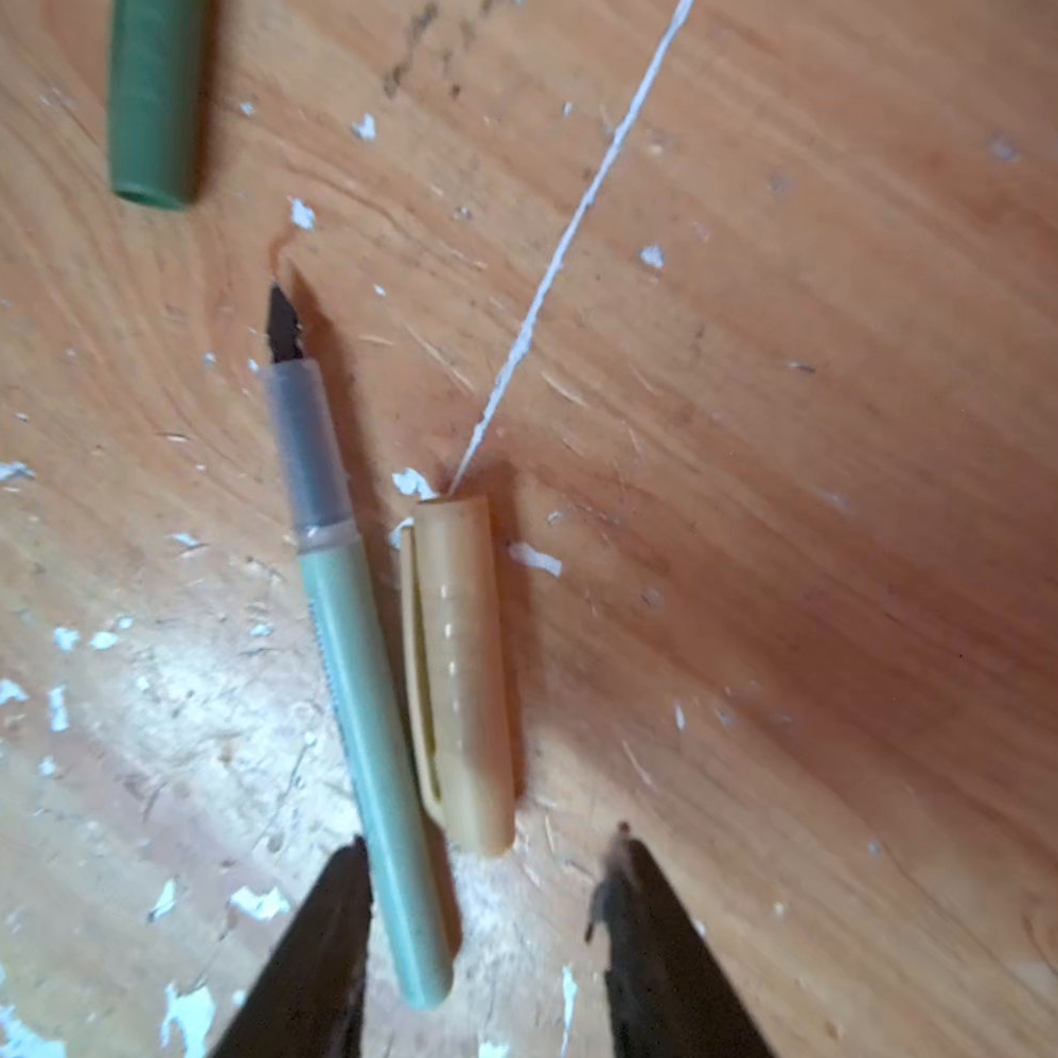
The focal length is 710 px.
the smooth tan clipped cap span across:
18 millimetres.
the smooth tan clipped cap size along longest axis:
61 millimetres.
